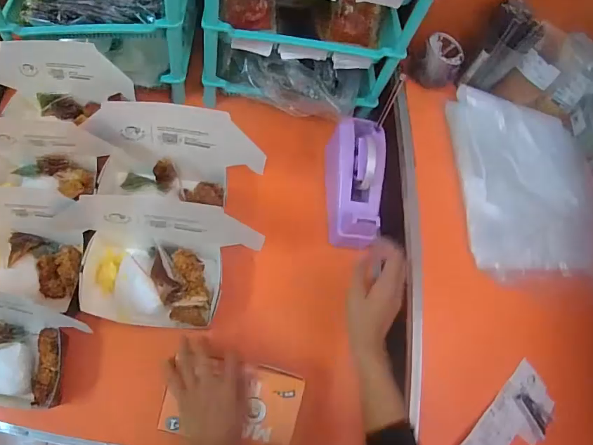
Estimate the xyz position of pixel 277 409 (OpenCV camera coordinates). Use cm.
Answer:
(-2.0, 24.3, 52.8)

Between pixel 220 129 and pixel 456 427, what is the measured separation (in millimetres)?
543

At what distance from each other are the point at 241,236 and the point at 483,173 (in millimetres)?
399

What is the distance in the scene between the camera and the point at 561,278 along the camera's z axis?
64.6 cm

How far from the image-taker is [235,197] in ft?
2.32

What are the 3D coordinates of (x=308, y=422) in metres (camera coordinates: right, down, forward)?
(0.026, 0.314, 0.636)

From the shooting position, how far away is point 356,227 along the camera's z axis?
63.5cm

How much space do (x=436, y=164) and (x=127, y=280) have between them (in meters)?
0.51

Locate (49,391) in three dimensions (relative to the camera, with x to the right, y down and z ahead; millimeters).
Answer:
(-336, 233, 493)

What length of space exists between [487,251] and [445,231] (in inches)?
3.08

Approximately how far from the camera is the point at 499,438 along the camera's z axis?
0.54 meters

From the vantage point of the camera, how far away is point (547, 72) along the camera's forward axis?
0.67m

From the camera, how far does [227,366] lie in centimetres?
51.8

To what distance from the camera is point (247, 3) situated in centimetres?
60.7

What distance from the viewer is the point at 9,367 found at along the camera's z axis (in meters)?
0.48

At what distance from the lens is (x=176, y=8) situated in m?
0.53

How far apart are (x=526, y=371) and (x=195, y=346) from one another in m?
0.51
